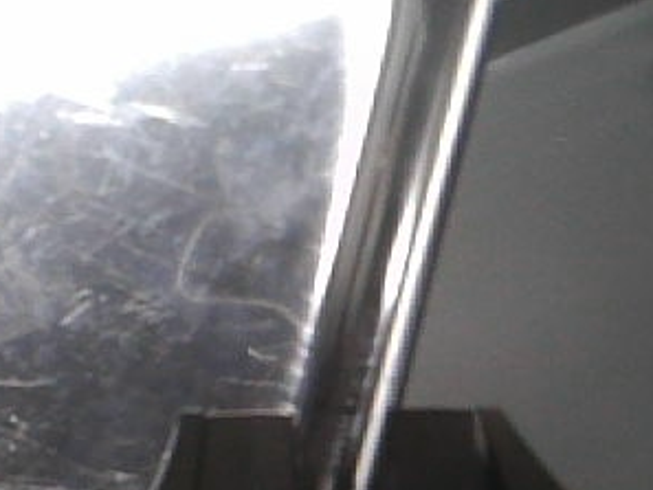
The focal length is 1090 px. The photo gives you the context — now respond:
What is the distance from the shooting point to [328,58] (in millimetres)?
146

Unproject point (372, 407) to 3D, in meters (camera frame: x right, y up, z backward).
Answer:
(0.005, -0.017, -0.114)

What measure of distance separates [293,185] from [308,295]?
0.048 feet

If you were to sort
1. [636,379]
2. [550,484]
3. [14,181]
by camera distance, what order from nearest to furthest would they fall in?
[550,484] < [14,181] < [636,379]

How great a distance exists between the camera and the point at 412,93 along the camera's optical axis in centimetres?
14.7

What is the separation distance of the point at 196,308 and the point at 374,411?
1.36 inches

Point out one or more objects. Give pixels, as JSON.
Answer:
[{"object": "grey floor", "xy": [651, 273]}]

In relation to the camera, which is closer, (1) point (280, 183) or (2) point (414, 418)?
(2) point (414, 418)

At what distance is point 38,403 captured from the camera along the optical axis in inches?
5.27

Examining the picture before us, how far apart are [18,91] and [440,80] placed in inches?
2.14

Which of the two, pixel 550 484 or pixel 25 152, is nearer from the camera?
pixel 550 484

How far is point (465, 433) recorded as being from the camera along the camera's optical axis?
105 millimetres

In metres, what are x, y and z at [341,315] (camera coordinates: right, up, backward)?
(0.002, -0.009, -0.143)

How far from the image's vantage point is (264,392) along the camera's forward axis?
0.143 metres

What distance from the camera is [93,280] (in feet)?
0.440

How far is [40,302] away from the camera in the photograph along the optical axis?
13.3 centimetres

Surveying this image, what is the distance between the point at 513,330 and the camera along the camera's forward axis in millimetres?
1026
